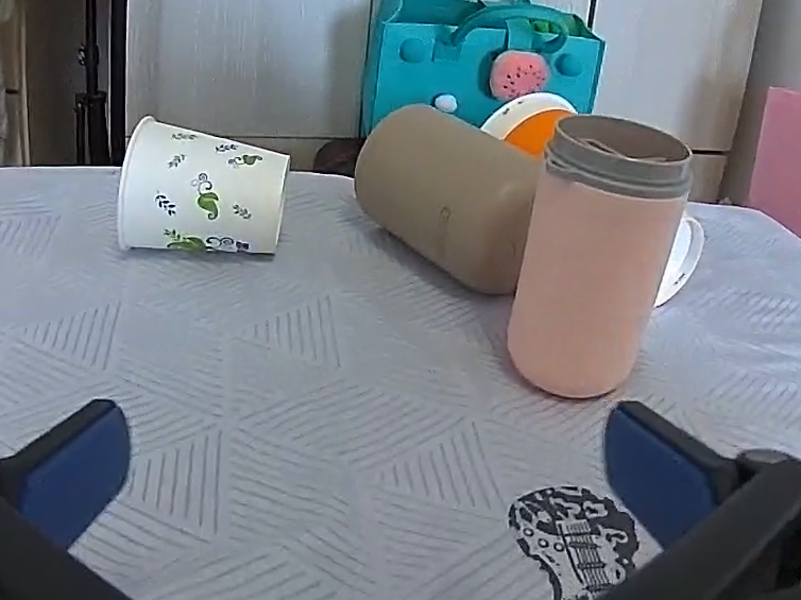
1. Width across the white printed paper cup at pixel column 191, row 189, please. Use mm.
81 millimetres.
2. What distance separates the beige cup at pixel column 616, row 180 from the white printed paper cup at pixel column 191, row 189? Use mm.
201 millimetres.
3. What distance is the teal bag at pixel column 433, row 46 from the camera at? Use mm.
921 millimetres.
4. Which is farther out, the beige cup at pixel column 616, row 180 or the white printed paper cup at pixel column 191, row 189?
The white printed paper cup.
